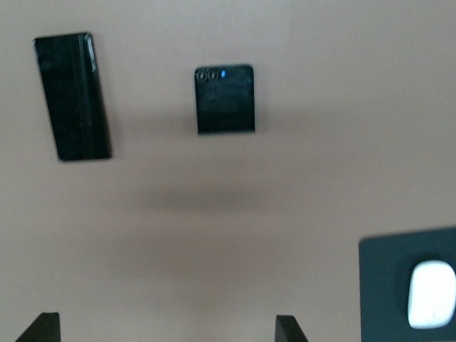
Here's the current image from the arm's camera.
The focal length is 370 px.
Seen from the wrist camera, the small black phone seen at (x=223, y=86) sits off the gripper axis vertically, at 15.6 cm up.
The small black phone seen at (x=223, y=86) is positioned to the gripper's right.
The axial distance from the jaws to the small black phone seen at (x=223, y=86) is 28.9 cm.
